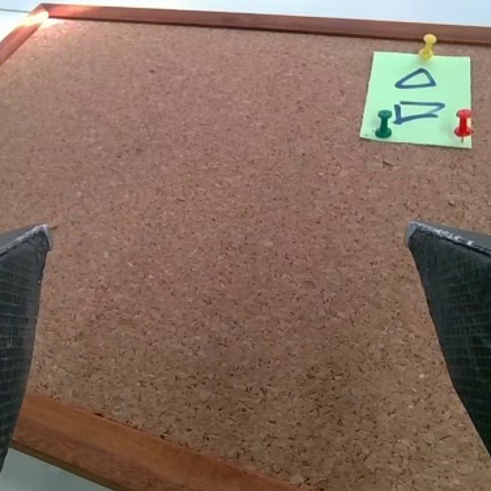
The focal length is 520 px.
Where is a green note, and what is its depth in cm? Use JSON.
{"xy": [418, 99], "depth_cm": 26.7}
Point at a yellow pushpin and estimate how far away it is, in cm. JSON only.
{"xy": [428, 43], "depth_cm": 28.7}
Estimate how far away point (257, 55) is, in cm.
32.1
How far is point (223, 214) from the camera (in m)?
0.23
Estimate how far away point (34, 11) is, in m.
0.41
